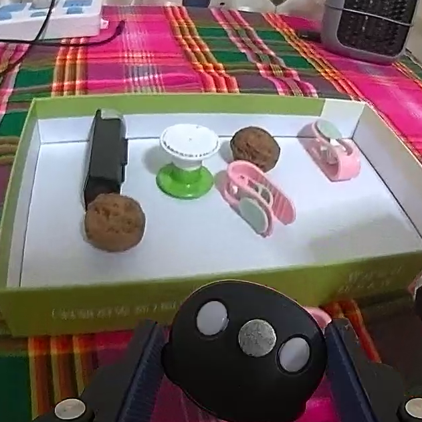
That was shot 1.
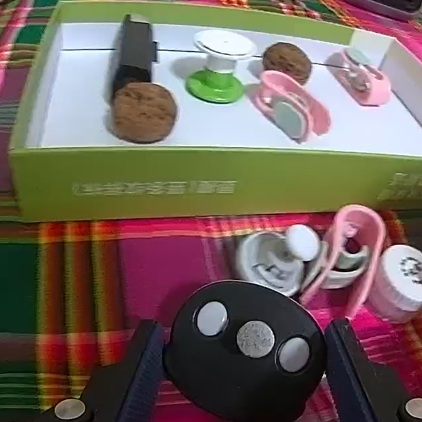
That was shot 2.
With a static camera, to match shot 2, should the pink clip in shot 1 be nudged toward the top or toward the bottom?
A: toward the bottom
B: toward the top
B

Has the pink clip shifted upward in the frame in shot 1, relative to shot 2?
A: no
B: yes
A

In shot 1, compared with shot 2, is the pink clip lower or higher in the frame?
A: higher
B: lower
B

